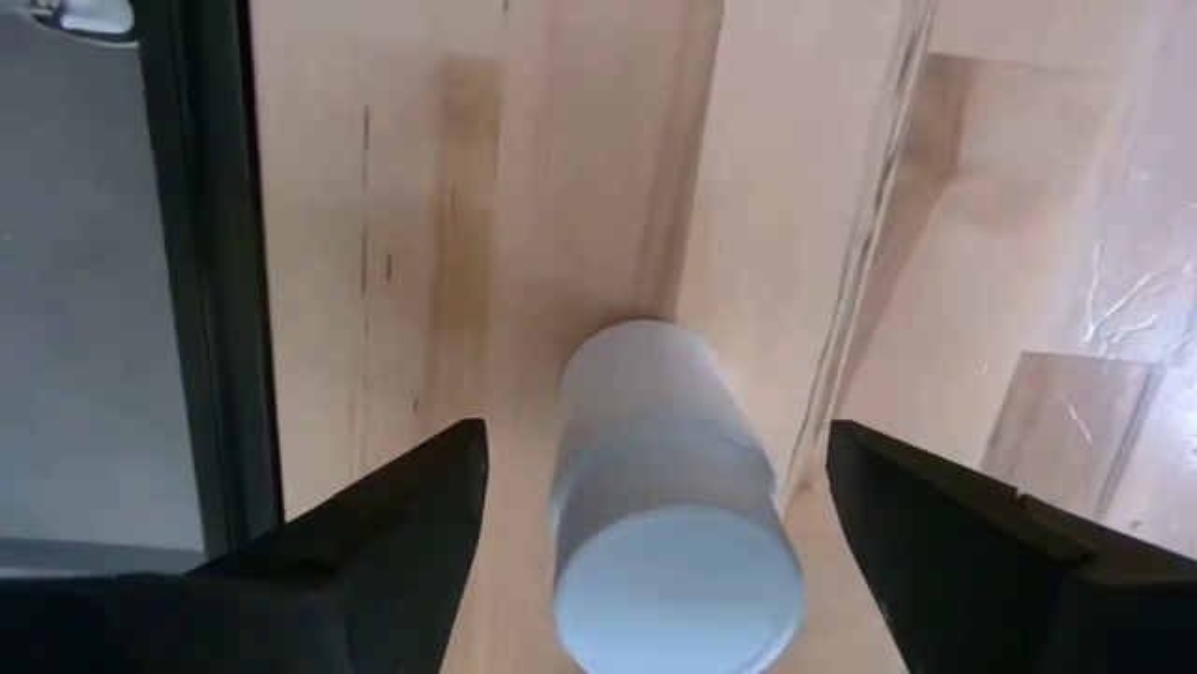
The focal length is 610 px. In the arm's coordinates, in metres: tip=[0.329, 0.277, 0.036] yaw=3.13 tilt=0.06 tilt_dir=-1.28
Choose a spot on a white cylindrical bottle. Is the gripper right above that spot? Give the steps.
White cylindrical bottle: pixel (666, 497)
Spot straight below the gripper: (668, 441)
Offset right in the image ≈ -0.002 m
Offset up in the image ≈ 0.007 m, ignoring height (the point only appears below the landing spot because of the viewpoint)
Image right, in the arm's axes = (cos(yaw), sin(yaw)) = (cos(3.13), sin(3.13)) = (-1.000, 0.012)
Image up, in the arm's axes = (-sin(yaw), cos(yaw)) = (-0.012, -1.000)
Move = offset right × image right + offset up × image up = -0.002 × (-1.000, 0.012) + 0.007 × (-0.012, -1.000) = (0.002, -0.007) m
New position = tip + move = (0.329, 0.277) + (0.002, -0.007) = (0.331, 0.270) m
Length of the move = √(0.002² + (-0.007)²) = 0.007 m
Lined up (within 0.02 m)? 0.007 < 0.02, so yes
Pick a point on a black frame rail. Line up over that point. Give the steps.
Black frame rail: pixel (197, 281)
Spot straight below the gripper: (668, 441)
Offset right in the image ≈ -0.105 m
Offset up in the image ≈ 0.022 m
Image right, in the arm's axes = (cos(yaw), sin(yaw)) = (cos(3.13), sin(3.13)) = (-1.000, 0.012)
Image up, in the arm's axes = (-sin(yaw), cos(yaw)) = (-0.012, -1.000)
Move = offset right × image right + offset up × image up = -0.105 × (-1.000, 0.012) + 0.022 × (-0.012, -1.000) = (0.105, -0.023) m
New position = tip + move = (0.329, 0.277) + (0.105, -0.023) = (0.434, 0.254) m
Length of the move = √(0.105² + (-0.023)²) = 0.107 m
Already lined up (within 0.02 m)? 0.107 ≥ 0.02, so no
